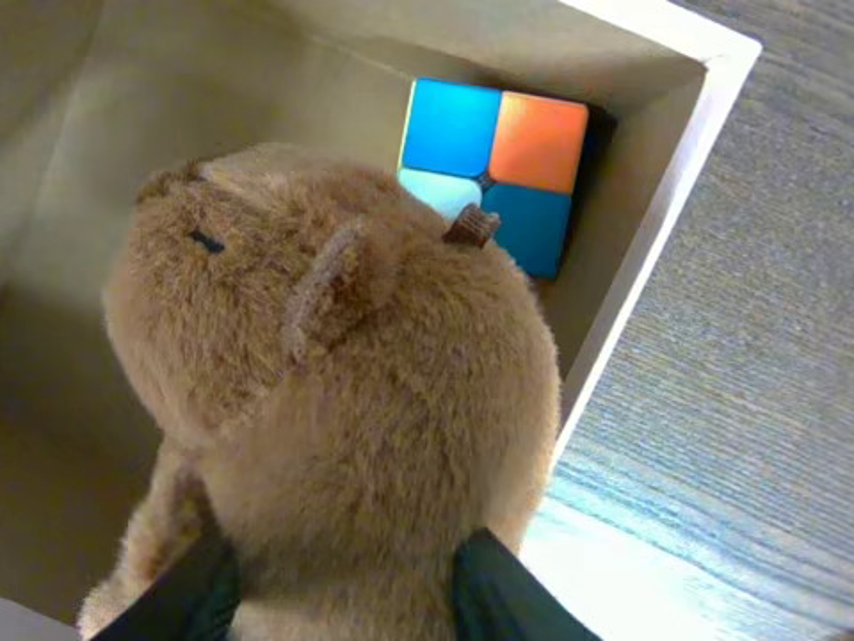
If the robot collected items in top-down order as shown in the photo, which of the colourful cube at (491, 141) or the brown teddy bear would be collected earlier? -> the colourful cube
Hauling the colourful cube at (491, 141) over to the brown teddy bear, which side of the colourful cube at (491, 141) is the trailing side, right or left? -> right
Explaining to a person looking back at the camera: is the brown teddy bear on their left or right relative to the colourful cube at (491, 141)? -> right
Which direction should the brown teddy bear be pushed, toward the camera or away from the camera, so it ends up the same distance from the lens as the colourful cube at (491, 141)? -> away from the camera
